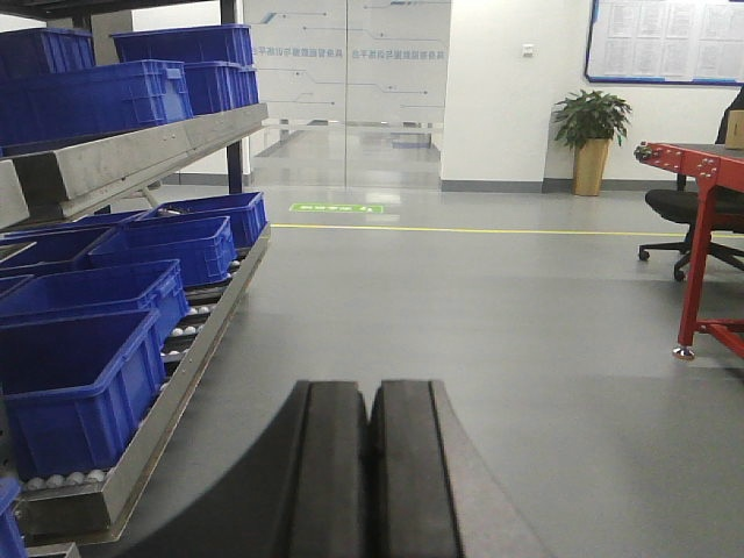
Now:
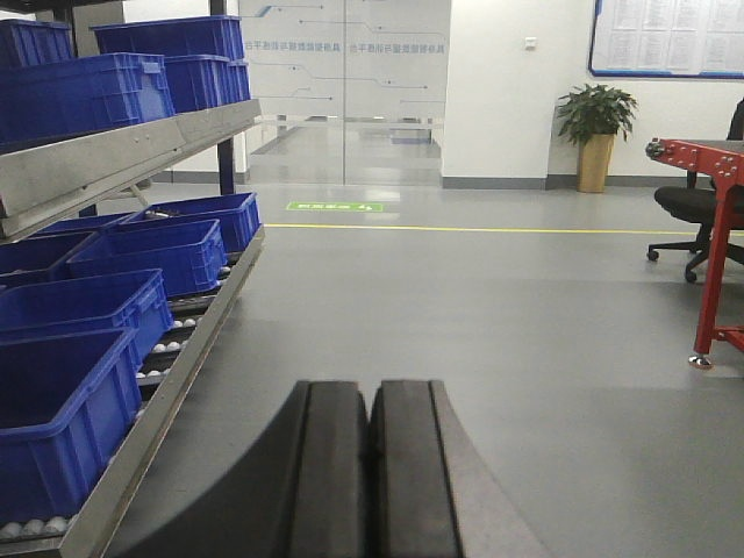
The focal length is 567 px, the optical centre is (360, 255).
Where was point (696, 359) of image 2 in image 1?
[680, 351]
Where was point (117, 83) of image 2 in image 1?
[145, 87]
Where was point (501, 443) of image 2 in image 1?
[494, 424]
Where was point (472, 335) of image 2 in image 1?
[468, 328]
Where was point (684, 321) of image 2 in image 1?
[671, 316]
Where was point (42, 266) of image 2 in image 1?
[63, 259]
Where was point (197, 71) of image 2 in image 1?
[212, 76]
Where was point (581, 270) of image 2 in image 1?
[575, 269]
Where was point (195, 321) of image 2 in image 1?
[210, 309]
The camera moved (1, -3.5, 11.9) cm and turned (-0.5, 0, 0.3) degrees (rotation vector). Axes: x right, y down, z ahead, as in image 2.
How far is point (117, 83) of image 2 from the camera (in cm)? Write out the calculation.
Same point in image 1: (145, 87)
Lens distortion: small
Corrected for the turn = (145, 87) rotated by (0.5, 0, -0.3) degrees = (144, 83)
Parallax in x = 144 - 117 = 27 px
Pixels from centre = 144 - 360 = -216 px
Depth = (focal length * move right - pixels from centre * move ahead) / parallax = (567 * 1 - (-216) * 11.9) / 27 = (567 - (-2570.4)) / 27 = 3137.4 / 27 = 116.2 cm
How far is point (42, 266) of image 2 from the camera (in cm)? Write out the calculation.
Same point in image 1: (63, 259)
Lens distortion: small
Corrected for the turn = (63, 259) rotated by (0.5, 0, -0.3) degrees = (63, 256)
Parallax in x = 63 - 42 = 21 px
Pixels from centre = 63 - 360 = -297 px
Depth = (focal length * move right - pixels from centre * move ahead) / parallax = (567 * 1 - (-297) * 11.9) / 21 = (567 - (-3534.3)) / 21 = 4101.3 / 21 = 195.3 cm
